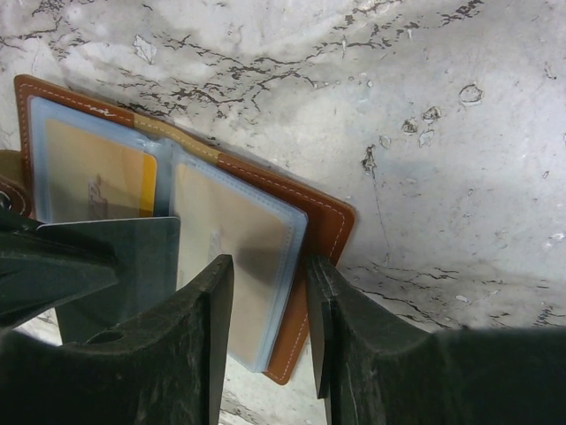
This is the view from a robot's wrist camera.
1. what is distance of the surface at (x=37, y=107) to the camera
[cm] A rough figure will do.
Approximately 16 cm
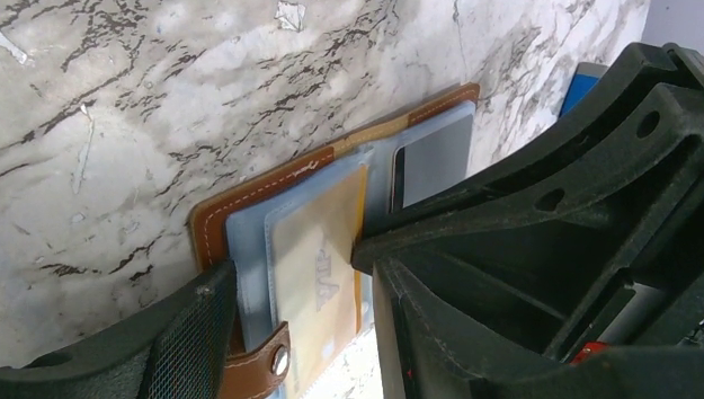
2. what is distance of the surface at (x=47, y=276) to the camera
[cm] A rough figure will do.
Approximately 11 cm
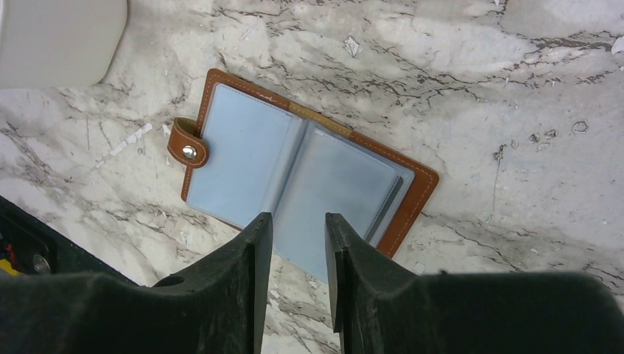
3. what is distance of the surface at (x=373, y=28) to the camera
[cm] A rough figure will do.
Approximately 18 cm
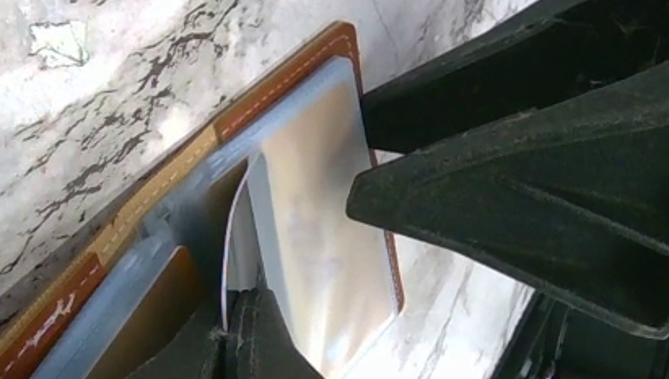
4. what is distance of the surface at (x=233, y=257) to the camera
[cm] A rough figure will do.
Approximately 15 cm
